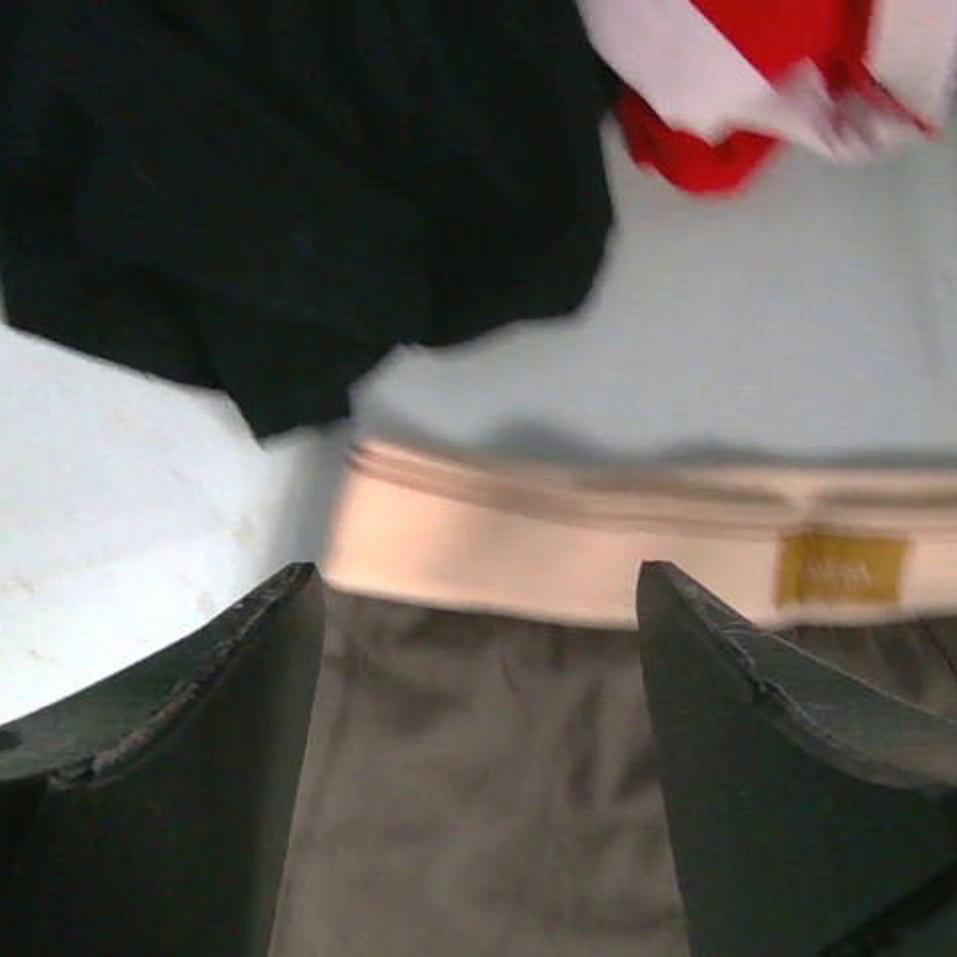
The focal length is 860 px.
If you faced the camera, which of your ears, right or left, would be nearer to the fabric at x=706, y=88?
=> Left
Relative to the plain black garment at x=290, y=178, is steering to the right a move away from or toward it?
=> Away from
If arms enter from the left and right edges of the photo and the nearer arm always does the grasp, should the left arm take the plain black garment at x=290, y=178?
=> Yes
